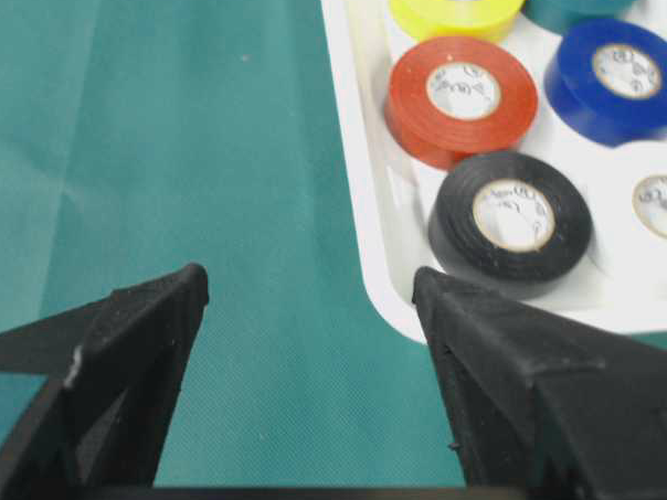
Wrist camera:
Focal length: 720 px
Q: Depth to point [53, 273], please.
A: 31.0 cm
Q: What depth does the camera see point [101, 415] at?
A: 9.6 cm
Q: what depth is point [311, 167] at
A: 34.9 cm
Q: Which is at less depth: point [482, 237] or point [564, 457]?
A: Point [564, 457]
